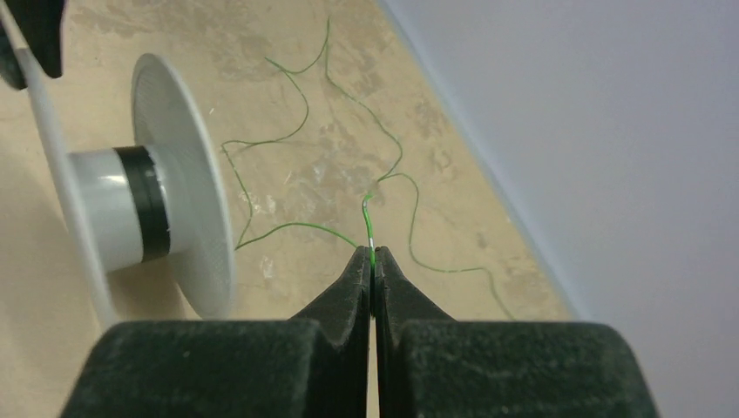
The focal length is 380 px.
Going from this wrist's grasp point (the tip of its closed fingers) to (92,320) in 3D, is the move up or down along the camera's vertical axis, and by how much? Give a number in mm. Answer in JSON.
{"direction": "down", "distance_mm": 73}

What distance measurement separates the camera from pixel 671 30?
14.79 inches

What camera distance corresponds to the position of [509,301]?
501mm

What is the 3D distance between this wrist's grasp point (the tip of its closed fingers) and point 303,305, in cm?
26.3

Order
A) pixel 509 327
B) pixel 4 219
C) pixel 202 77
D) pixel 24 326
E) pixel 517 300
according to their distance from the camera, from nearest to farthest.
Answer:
pixel 509 327 → pixel 24 326 → pixel 4 219 → pixel 202 77 → pixel 517 300

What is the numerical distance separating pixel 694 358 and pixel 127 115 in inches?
28.09

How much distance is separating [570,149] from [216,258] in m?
0.46

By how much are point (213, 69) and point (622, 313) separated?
0.62 metres

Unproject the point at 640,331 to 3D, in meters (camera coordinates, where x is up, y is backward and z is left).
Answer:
(-0.157, -0.505, -0.357)

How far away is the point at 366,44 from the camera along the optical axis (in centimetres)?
57.2

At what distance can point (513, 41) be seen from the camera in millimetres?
506

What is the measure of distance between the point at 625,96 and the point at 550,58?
0.335ft

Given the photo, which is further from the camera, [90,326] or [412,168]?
[412,168]

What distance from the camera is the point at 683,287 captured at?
447mm

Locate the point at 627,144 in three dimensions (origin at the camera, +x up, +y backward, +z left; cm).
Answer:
(8.4, -44.1, -29.6)

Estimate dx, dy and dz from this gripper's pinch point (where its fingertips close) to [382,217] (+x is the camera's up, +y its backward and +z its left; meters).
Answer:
(0.013, -0.319, -0.008)

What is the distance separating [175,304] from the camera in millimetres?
342

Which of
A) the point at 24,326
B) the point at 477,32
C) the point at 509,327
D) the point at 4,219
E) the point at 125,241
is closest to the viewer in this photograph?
the point at 509,327

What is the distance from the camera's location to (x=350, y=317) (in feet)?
0.26

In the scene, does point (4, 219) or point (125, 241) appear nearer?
point (125, 241)

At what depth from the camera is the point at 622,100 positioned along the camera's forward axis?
0.43 m

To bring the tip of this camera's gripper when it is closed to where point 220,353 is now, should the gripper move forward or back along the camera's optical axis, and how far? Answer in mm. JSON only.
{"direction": "back", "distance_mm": 117}

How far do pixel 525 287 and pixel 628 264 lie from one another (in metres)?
0.13

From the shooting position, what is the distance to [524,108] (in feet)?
1.73

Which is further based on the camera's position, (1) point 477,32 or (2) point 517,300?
(1) point 477,32

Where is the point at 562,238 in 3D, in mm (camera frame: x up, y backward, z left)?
(-34, -549, -271)

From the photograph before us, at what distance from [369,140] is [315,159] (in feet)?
0.28
